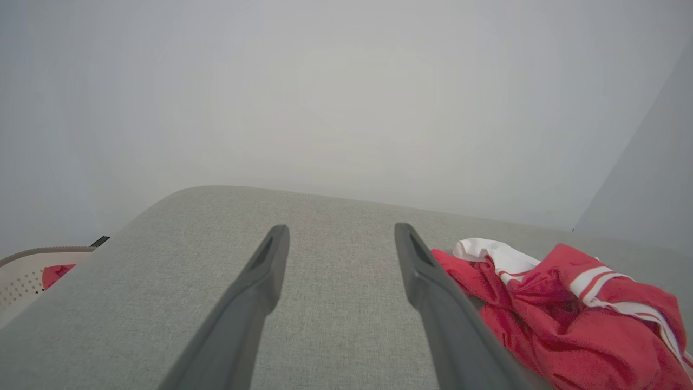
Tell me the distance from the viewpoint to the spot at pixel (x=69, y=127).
Approximately 53.3 cm.
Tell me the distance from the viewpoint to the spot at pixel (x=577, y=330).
Approximately 18.4 cm.
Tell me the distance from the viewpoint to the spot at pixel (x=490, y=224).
Approximately 40.5 cm.
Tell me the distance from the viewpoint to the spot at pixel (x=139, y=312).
Approximately 24.1 cm.
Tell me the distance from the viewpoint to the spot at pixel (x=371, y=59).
Approximately 51.0 cm.
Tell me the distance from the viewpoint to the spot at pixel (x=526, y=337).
Approximately 21.5 cm.
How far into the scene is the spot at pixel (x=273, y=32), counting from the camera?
Approximately 47.8 cm.
